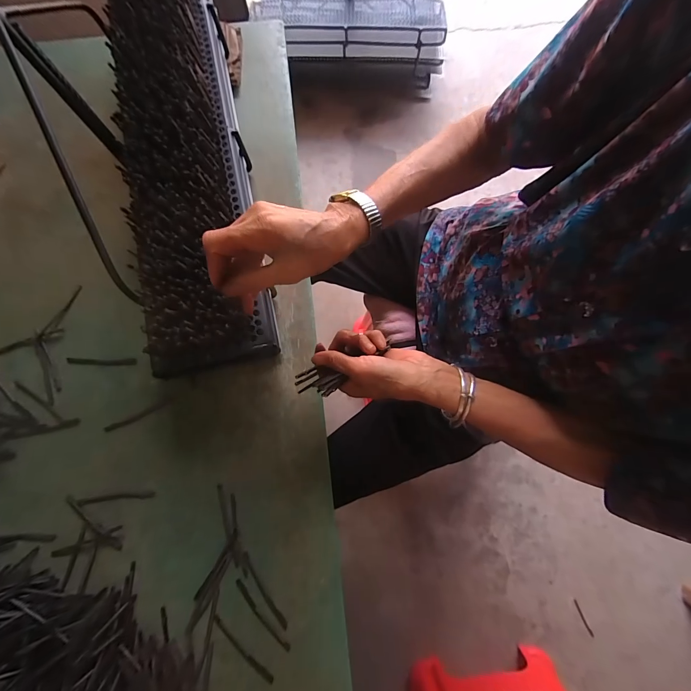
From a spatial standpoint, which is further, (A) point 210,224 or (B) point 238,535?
(B) point 238,535

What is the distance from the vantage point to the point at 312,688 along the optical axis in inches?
15.48

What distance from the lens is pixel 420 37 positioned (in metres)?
1.094

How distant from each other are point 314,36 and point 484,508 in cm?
158.9

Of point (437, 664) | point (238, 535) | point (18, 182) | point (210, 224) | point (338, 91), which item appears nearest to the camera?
point (210, 224)

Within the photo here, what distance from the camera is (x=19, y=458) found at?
44.2 centimetres

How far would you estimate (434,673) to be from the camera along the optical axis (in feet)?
2.900

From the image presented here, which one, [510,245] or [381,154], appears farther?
[381,154]

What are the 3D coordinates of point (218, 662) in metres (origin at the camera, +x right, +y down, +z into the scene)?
(-0.152, 0.379, 0.397)

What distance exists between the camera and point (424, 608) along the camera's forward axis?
3.026 ft

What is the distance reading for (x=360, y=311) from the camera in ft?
3.764

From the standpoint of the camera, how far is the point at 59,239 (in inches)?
19.95

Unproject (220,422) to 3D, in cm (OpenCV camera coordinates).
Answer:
(-17.0, 10.6, 45.4)

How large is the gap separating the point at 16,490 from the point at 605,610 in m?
1.406

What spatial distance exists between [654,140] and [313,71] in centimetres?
133.5

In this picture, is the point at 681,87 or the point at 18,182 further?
the point at 18,182

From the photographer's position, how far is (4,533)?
16.76 inches

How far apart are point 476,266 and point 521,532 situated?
96.0 cm

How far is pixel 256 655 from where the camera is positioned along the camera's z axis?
0.401 metres

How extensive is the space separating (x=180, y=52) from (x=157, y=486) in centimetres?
57.3

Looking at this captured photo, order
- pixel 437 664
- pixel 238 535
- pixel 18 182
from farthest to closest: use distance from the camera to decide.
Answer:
pixel 437 664, pixel 18 182, pixel 238 535

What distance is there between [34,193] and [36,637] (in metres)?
0.600

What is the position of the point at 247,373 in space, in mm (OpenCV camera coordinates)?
(-137, 38, 462)
